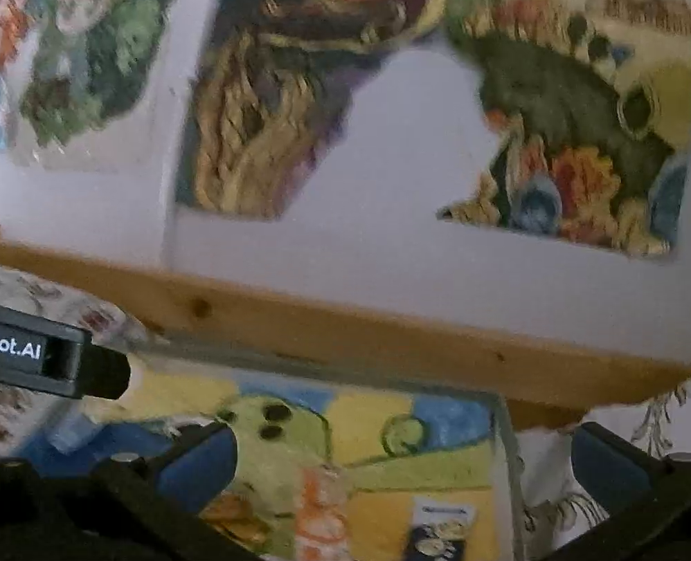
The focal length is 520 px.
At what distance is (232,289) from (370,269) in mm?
133

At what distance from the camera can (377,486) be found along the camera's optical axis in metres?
0.350

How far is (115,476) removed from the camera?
79mm

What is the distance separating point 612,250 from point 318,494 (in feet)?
1.125

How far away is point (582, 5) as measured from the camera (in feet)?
1.358

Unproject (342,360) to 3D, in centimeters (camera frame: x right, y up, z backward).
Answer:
(-0.3, -6.9, -44.5)

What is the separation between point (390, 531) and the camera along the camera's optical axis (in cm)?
31.1

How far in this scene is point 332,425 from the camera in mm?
403

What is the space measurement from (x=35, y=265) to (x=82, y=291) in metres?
0.084

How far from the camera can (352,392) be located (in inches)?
16.83

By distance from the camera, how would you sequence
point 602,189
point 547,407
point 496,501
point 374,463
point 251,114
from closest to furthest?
point 496,501
point 374,463
point 547,407
point 602,189
point 251,114

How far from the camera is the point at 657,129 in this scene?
41.2 cm

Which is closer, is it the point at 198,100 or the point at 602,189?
the point at 602,189

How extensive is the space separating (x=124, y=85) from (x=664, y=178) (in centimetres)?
59.6

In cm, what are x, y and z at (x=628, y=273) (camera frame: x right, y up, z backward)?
(26.6, 0.9, -43.8)

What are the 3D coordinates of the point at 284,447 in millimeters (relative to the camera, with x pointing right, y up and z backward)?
(-49, -127, -381)

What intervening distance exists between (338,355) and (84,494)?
0.374m

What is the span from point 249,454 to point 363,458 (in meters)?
0.087

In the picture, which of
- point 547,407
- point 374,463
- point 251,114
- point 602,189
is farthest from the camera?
point 251,114

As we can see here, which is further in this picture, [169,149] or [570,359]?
[169,149]

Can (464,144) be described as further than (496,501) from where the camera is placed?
Yes

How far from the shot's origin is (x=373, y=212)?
49.5cm

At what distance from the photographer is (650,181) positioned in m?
0.422
